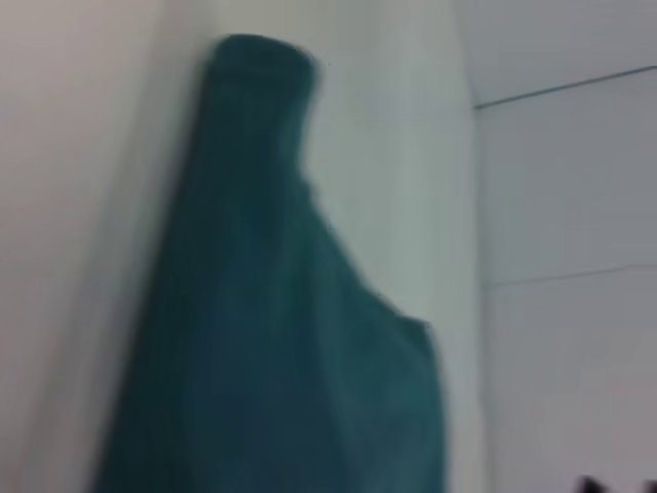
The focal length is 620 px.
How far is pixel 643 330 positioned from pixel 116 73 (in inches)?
34.82

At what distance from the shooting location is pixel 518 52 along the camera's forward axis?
108.9 centimetres

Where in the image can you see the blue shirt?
[277,340]

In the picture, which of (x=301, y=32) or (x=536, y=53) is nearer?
(x=301, y=32)

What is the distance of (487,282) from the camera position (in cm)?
101.2

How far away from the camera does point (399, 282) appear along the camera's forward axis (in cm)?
48.1

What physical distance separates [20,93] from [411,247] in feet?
1.37

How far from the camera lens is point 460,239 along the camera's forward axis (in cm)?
83.1

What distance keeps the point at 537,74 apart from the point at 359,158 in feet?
2.73

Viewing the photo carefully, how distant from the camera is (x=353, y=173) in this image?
1.315ft

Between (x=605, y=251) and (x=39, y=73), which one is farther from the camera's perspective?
(x=605, y=251)

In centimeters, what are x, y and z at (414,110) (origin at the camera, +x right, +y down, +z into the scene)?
(9.2, -14.0, 62.4)

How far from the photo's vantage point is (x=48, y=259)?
15.1cm

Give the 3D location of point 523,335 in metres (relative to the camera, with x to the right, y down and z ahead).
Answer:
(0.302, 0.127, 0.947)

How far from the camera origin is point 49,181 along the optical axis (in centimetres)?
15.4

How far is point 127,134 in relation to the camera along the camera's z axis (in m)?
0.18

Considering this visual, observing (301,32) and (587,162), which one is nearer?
(301,32)

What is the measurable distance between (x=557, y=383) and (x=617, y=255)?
0.22m
